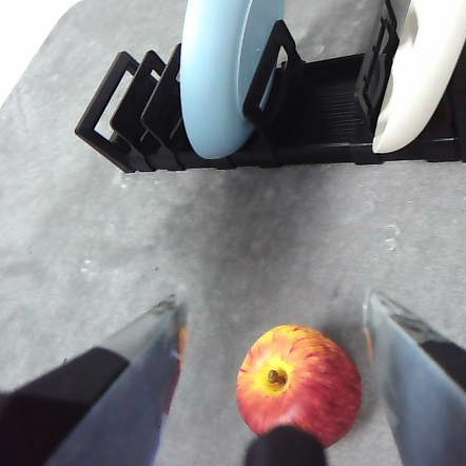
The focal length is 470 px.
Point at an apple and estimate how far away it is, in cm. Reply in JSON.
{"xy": [301, 382], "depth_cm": 26.3}
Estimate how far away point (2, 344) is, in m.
0.51
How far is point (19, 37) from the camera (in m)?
0.86
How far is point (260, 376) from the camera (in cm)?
27.7
